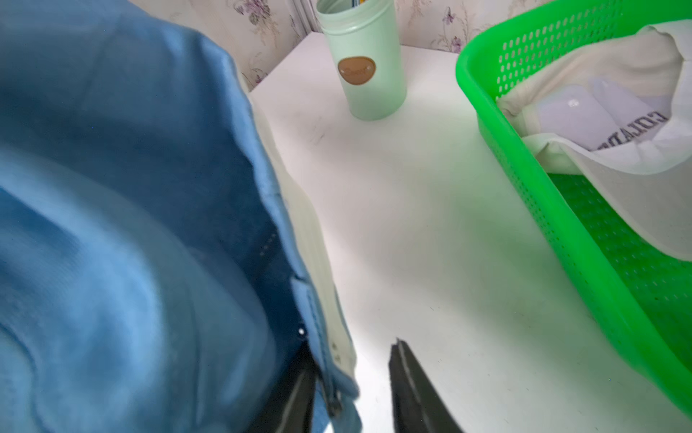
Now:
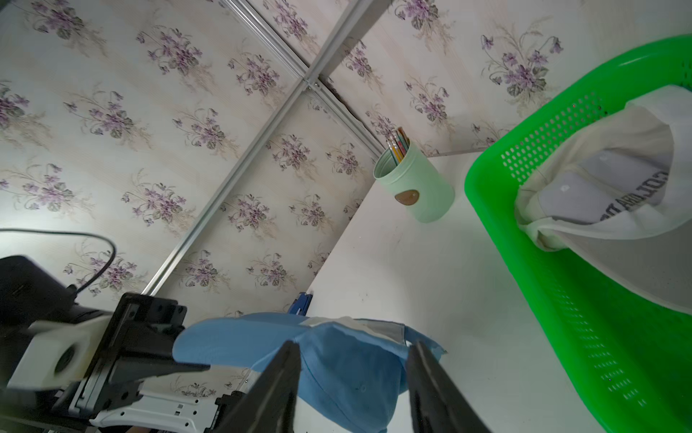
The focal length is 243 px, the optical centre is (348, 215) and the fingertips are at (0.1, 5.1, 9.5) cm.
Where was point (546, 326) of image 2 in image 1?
[584, 258]
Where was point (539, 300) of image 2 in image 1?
[573, 225]
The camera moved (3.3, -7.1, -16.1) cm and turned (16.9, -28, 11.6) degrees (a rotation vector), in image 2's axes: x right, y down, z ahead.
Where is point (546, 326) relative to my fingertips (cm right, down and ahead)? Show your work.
Match in image 1: (584, 258)
Lens distortion: small
Corrected for the turn = (584, 258) rotated by (-16.9, 28, -11.6) degrees = (1243, 310)
Shift in x = 1243 - 546 = 697 px
Pixels from centre = 1243 - 348 = 895 px
Depth = (focal length * move right - pixels from centre * move ahead) / shift = (243 * 3.3 - 895 * (-16.1)) / 697 = (801.9 - (-14409.5)) / 697 = 15211.4 / 697 = 21.8 cm
Right of the camera ≈ 17.8 cm
Down from the camera ≈ 9.4 cm
Offset = (right, down, depth) - fingertips = (17.8, 9.4, 21.8) - (0.1, 5.1, 9.5) = (17.7, 4.3, 12.3) cm
Between the fingers? no
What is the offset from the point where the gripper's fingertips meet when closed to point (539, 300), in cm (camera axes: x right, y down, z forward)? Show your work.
Match in image 1: (573, 225)
Lens distortion: small
Corrected for the turn = (573, 225) rotated by (-16.9, 28, -11.6) degrees = (1079, 230)
Shift in x = 1079 - 539 = 540 px
Pixels from centre = 1079 - 348 = 731 px
Depth = (focal length * move right - pixels from centre * move ahead) / shift = (243 * 3.3 - 731 * (-16.1)) / 540 = (801.9 - (-11769.1)) / 540 = 12571 / 540 = 23.3 cm
Right of the camera ≈ 18.4 cm
Down from the camera ≈ 7.7 cm
Offset = (right, down, depth) - fingertips = (18.4, 7.7, 23.3) - (0.1, 5.1, 9.5) = (18.3, 2.6, 13.8) cm
Between the fingers? no
